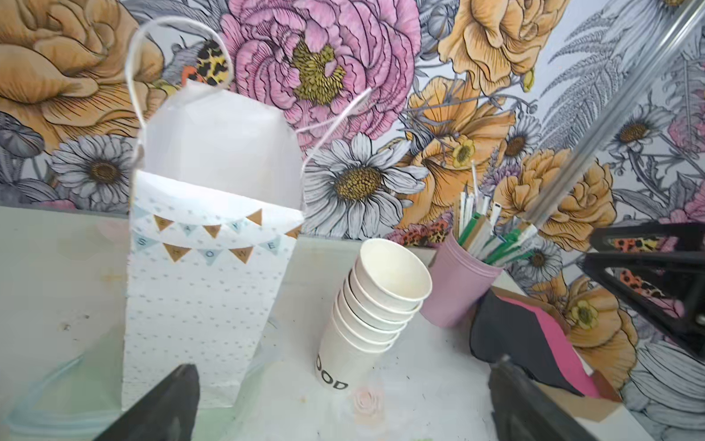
### Find the depth of the point at (522, 270).
A. 3536 mm
B. 1807 mm
C. 923 mm
D. 472 mm
C.

### The point at (159, 261) is how far from the camera?
A. 216 mm
B. 69 mm
C. 122 mm
D. 382 mm
A.

### I'm trying to tell which is farther from the camera, the point at (25, 216) or the point at (520, 151).
A. the point at (520, 151)
B. the point at (25, 216)
A.

### distance the point at (522, 270) and the point at (25, 216)
A. 1115 mm
B. 746 mm
A.

### Work out how far the point at (34, 356) is from the camera's viewpoint.
A. 1313 mm
B. 634 mm
C. 306 mm
D. 148 mm
C.

### the depth at the point at (75, 252)?
A. 409 mm
B. 99 mm
C. 201 mm
A.

